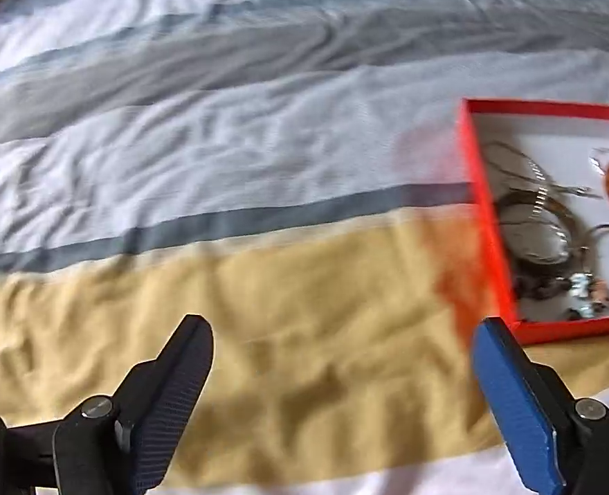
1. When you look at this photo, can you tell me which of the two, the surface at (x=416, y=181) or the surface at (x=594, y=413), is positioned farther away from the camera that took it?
The surface at (x=416, y=181)
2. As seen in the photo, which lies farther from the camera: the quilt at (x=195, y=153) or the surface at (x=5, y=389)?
The quilt at (x=195, y=153)
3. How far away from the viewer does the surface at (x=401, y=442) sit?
About 21.7 cm
